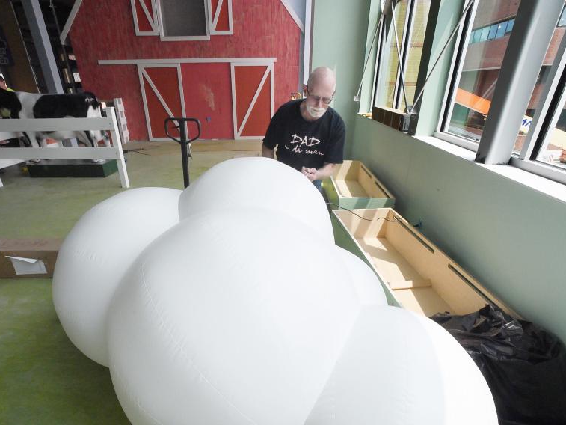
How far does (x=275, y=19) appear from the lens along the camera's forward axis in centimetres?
641

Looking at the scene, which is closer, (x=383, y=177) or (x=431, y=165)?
(x=431, y=165)

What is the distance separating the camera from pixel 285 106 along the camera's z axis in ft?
7.88

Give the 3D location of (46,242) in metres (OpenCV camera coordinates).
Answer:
(-1.76, 0.22, 2.06)

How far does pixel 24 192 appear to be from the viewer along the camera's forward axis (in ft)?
12.4

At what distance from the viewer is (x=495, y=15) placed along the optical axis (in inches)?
76.6

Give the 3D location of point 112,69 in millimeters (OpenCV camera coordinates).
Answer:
(-4163, -3497, 6769)

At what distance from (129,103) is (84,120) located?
398 cm

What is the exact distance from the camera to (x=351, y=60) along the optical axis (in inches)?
165

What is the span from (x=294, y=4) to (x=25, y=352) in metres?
7.58

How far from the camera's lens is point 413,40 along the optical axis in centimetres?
319

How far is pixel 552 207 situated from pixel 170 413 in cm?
166

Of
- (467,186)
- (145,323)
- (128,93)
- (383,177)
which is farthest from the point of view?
(128,93)

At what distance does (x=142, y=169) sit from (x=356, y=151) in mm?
3696

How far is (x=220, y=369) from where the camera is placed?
2.10ft

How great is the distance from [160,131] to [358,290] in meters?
7.70

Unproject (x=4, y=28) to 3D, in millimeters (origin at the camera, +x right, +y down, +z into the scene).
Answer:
(-7402, -4892, 7352)

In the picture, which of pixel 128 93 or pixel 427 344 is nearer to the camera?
pixel 427 344

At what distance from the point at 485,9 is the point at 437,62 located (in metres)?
0.43

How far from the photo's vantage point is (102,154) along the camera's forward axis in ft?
12.4

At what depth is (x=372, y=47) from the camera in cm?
393

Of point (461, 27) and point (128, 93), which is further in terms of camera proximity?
point (128, 93)

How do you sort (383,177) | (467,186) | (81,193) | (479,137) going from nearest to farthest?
(467,186) < (479,137) < (383,177) < (81,193)
